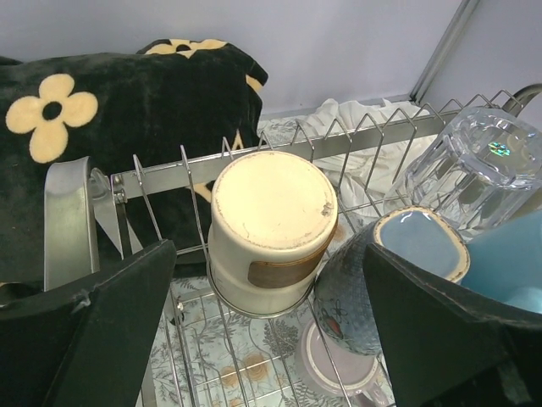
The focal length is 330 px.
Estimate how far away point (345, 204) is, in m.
0.68
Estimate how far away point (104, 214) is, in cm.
20.9
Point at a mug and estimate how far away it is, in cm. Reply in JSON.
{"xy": [273, 203], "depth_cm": 16.2}
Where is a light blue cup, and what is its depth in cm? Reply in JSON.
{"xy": [505, 271], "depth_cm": 15.6}
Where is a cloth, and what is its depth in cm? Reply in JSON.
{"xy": [107, 108], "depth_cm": 41.3}
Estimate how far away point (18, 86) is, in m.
0.41
